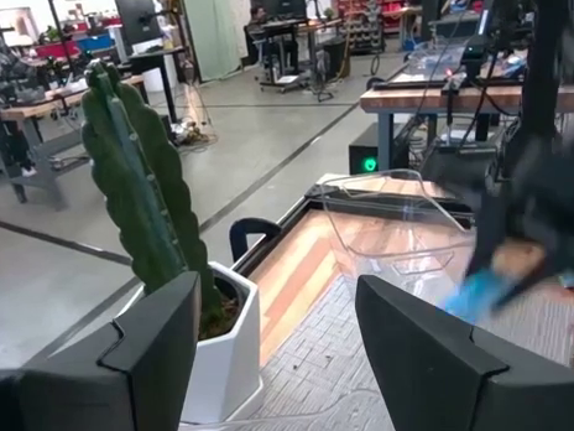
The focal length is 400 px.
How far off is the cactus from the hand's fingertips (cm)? Looks like 22.4 cm.
